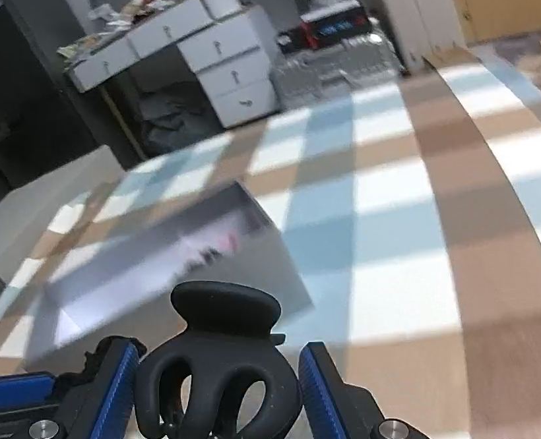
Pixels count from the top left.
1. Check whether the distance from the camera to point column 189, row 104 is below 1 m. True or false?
False
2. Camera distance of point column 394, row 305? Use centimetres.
23.0 cm
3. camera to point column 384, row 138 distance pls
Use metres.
0.409 m
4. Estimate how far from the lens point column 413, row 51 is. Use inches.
58.1 in
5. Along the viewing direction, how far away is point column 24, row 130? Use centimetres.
204.7 cm
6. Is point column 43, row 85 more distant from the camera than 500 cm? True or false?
False
